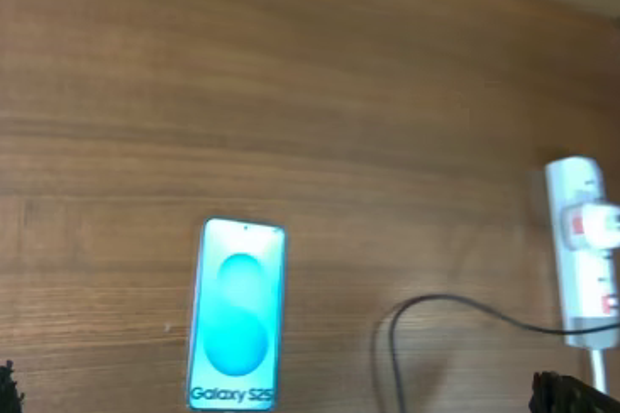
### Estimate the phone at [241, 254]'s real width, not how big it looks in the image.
7.0 centimetres

